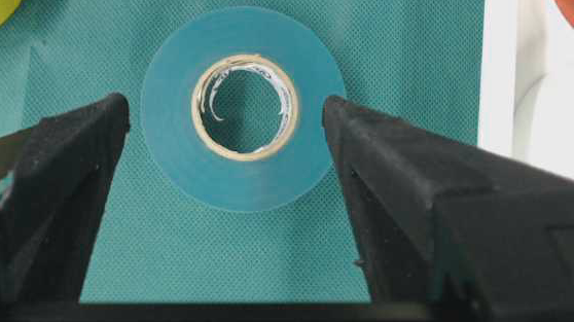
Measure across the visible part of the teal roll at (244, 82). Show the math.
Actual size ≈ 7.0 cm
Opposite edges: (221, 207), (258, 8)
Size in the image = √((258 − 221)² + (207 − 8)²) = 202 px
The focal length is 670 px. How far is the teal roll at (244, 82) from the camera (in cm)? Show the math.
Depth = focal length × actual size / size in the image = 670 × 7.0 / 202 = 23.2 cm
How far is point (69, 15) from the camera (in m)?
0.246
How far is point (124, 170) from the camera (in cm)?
24.0
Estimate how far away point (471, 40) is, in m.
0.256
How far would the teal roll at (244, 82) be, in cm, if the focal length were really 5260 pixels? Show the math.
Depth = focal length × actual size / size in the image = 5260 × 7.0 / 202 = 182.3 cm
